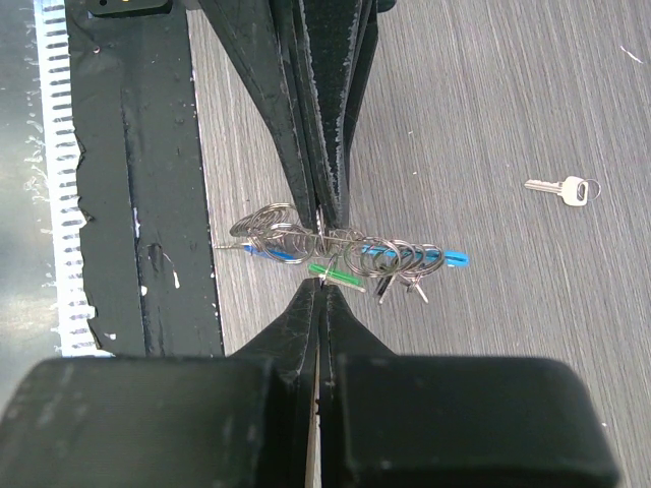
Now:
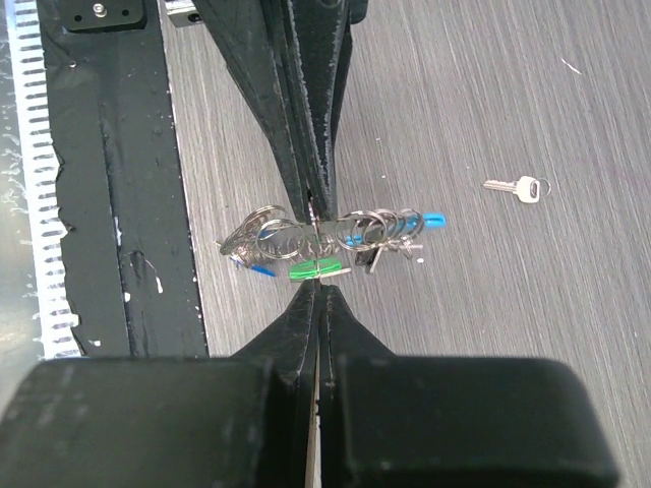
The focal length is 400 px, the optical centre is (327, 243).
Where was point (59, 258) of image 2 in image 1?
[78, 248]
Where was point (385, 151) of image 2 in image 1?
[417, 146]
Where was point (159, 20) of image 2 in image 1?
[184, 4]
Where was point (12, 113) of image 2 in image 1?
[36, 100]
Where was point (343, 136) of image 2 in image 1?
[372, 129]
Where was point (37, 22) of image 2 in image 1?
[63, 7]
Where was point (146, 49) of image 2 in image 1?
[171, 34]
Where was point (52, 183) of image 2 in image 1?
[73, 172]
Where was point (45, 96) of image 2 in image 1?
[68, 82]
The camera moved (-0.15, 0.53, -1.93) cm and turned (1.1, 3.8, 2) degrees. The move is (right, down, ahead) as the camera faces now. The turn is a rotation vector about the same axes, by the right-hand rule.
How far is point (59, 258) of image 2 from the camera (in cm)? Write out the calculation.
Match in image 1: (78, 248)
Lens distortion: small
Without the rotation = (78, 248) rotated by (-1.1, -3.8, -2) degrees = (40, 266)
Parallax in x = 40 - 59 = -19 px
Pixels from centre = 40 - 327 = -287 px
Depth = (focal length × move right - pixels from centre × move ahead) / parallax = (400 × (-0.15) - (-287) × (-1.93)) / (-19) = (-60 - 553.91) / (-19) = -613.91 / (-19) = 32.3 cm
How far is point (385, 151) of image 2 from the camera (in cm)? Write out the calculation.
Match in image 1: (417, 146)
Lens distortion: small
Without the rotation = (417, 146) rotated by (-1.1, -3.8, -2) degrees = (386, 153)
Parallax in y = 153 - 151 = 2 px, too small to triangulate
Depth by eye ≈ 35.4 cm
